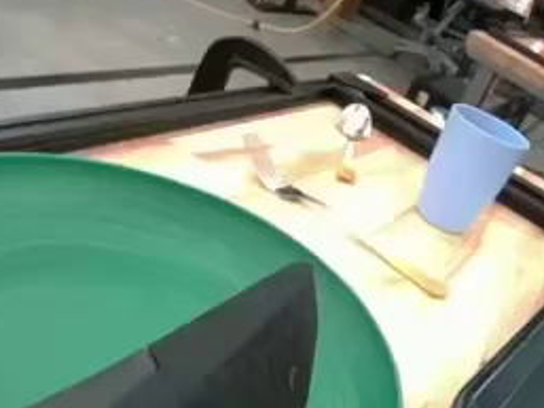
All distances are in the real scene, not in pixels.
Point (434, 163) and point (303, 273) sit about 54 centimetres from each other.
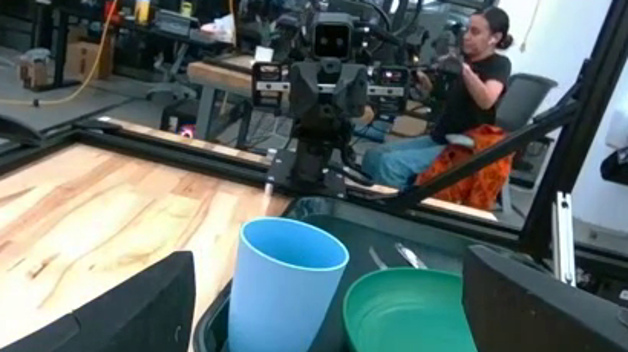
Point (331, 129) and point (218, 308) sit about 40 centimetres from each other.
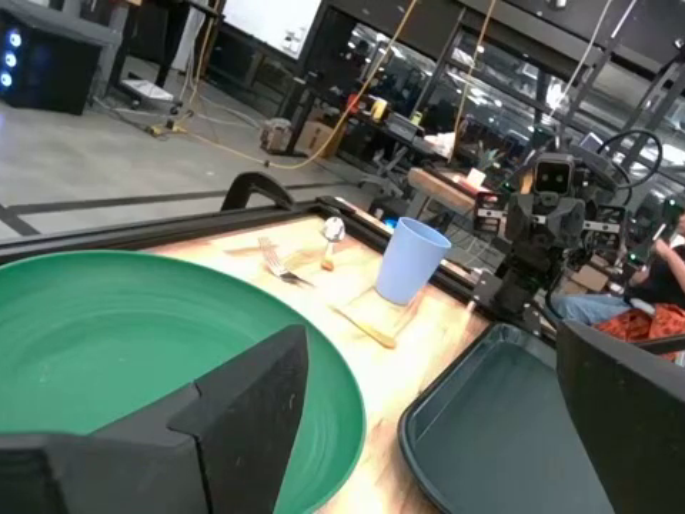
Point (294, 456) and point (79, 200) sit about 280 centimetres from each other.
